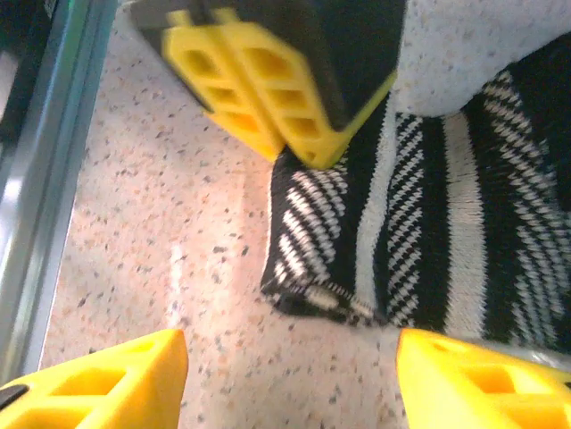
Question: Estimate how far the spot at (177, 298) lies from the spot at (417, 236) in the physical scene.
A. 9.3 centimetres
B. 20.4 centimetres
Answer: A

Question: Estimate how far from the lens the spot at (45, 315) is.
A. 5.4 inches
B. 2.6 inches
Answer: A

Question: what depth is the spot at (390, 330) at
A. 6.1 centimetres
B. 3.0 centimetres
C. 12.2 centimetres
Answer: C

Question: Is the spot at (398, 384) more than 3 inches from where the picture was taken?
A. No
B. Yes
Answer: B

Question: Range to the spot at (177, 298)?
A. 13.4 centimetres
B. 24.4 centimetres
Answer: A

